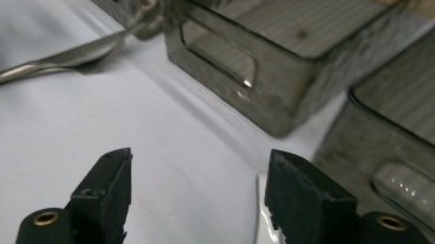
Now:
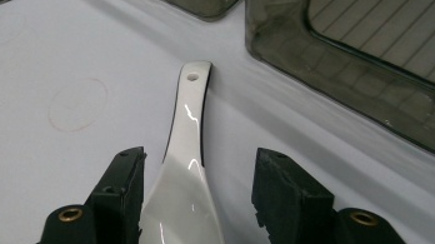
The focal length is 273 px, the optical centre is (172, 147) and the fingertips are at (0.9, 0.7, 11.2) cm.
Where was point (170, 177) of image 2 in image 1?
out of view
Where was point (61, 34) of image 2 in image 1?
[145, 118]
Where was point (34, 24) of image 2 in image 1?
[119, 102]
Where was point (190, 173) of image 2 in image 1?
out of view
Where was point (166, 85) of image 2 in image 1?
[242, 188]
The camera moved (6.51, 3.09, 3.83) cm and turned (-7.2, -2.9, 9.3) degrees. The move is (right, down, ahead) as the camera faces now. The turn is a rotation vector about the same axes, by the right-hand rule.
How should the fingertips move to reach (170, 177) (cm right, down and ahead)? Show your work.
Match in image 1: out of view, so can't triangulate
Estimated depth ~ 10.5 cm
Right of the camera = (x - centre x) * depth / focal length = (170 - 172) * 10.5 / 273 = -0.1 cm
Down from the camera = (y - centre y) * depth / focal length = (177 - 147) * 10.5 / 273 = 1.2 cm
Offset = (right, down, depth) - fingertips = (-0.1, 1.2, 10.5) - (0.9, 0.7, 11.2) = (-1.0, 0.5, -0.7) cm
If I closed now, would that point be between the fingertips? yes
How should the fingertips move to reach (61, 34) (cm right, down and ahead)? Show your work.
Match in image 1: (145, 118)
Lens distortion: small
Without the rotation = (145, 118) rotated by (7.2, 2.9, -9.3) degrees = (151, 87)
Parallax in x = 151 - 61 = 90 px
Pixels from centre = 151 - 172 = -21 px
Depth = (focal length * move right - pixels from centre * move ahead) / parallax = (273 * 6.51 - (-21) * 3.83) / 90 = (1777.23 - (-80.43)) / 90 = 1857.66 / 90 = 20.6 cm
Right of the camera = (x - centre x) * depth / focal length = (61 - 172) * 20.6 / 273 = -8.4 cm
Down from the camera = (y - centre y) * depth / focal length = (34 - 147) * 20.6 / 273 = -8.5 cm
Offset = (right, down, depth) - fingertips = (-8.4, -8.5, 20.6) - (0.9, 0.7, 11.2) = (-9.3, -9.2, 9.4) cm
If I closed now, would that point be between the fingertips? no
